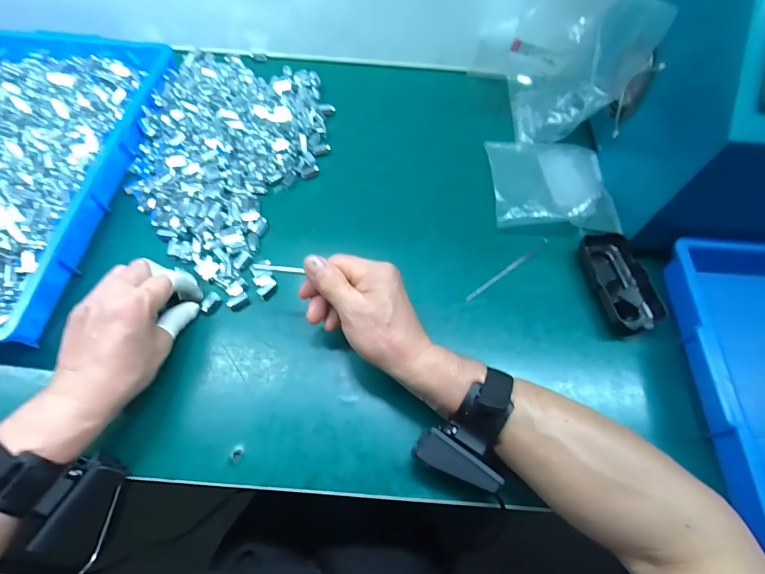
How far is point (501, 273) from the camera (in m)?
0.435
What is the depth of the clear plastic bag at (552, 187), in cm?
48.0
